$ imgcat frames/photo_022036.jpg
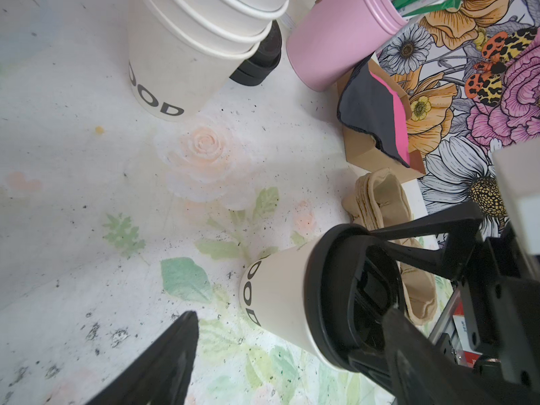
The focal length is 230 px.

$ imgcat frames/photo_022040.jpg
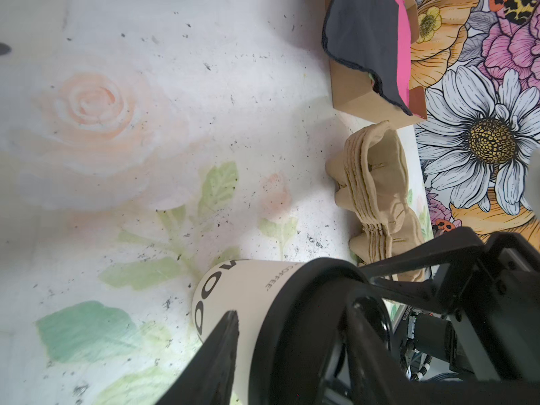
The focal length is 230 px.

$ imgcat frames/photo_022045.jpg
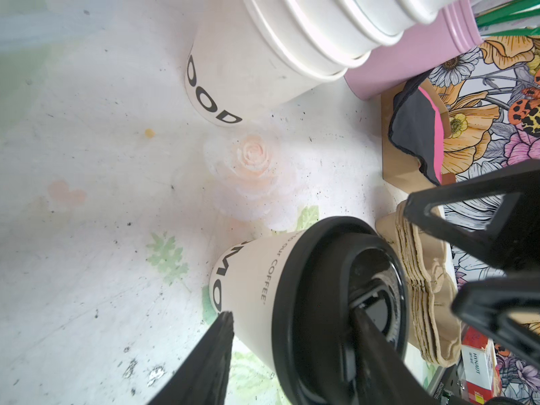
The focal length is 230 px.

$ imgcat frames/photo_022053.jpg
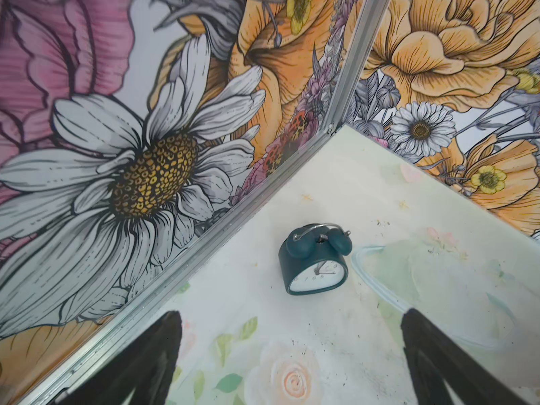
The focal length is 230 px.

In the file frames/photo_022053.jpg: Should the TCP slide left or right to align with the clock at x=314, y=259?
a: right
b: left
a
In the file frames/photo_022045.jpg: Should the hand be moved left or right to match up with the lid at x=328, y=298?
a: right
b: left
a
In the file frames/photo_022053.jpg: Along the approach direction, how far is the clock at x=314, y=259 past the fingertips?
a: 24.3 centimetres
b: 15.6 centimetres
b
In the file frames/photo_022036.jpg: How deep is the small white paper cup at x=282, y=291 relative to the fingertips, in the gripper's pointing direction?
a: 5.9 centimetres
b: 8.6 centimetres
a
